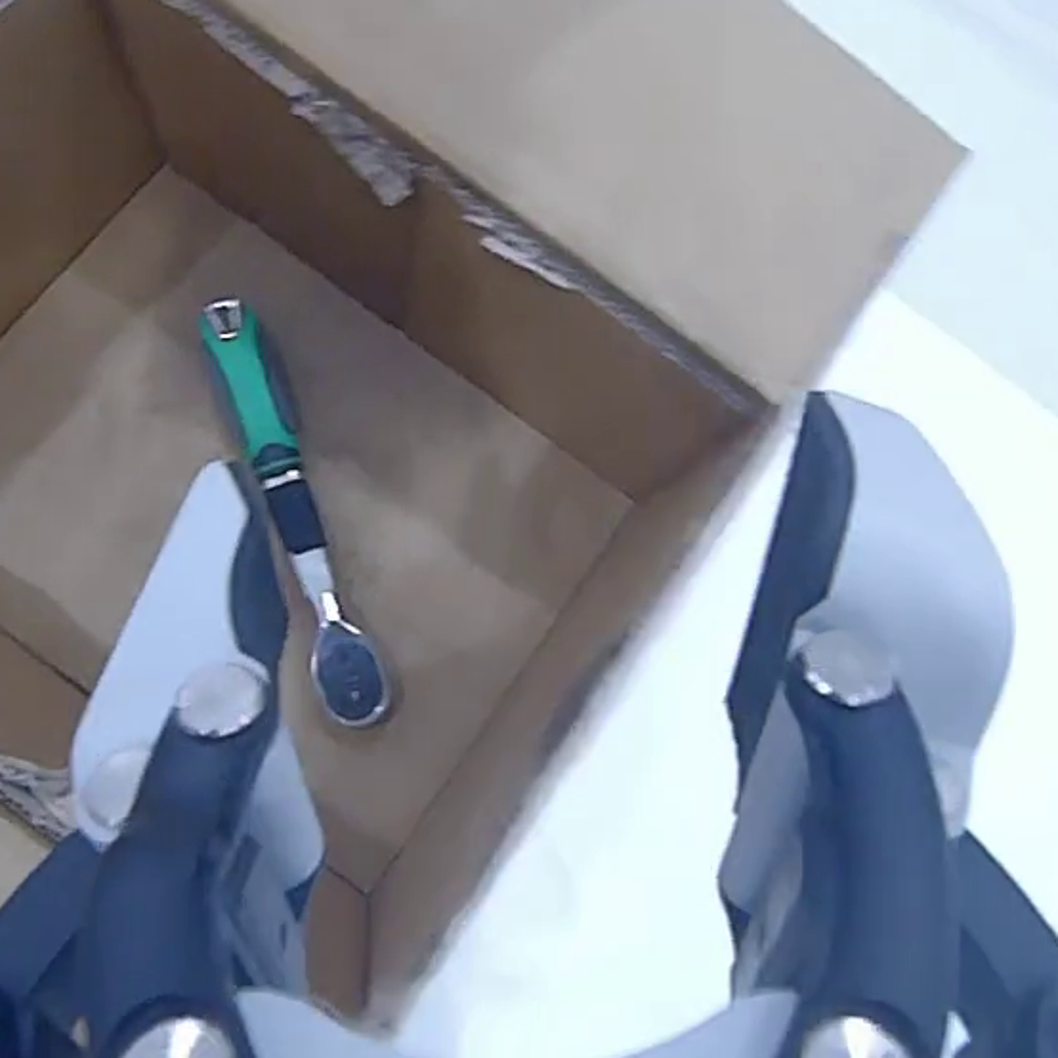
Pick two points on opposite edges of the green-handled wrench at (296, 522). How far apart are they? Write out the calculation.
Physical size ≈ 19.8 cm
Edges: (220, 301), (367, 727)
Size in pixels = √((367 − 220)² + (727 − 301)²) = 451 px
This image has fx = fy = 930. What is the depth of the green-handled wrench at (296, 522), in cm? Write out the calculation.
Distance = focal length × physical size ÷ size in pixels = 930 × 19.8 ÷ 451 = 40.8 cm
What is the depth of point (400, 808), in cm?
40.1
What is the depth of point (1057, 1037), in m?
0.069
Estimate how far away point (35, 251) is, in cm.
39.6
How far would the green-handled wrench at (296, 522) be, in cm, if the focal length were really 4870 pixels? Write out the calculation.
Distance = focal length × physical size ÷ size in pixels = 4870 × 19.8 ÷ 451 = 213.8 cm
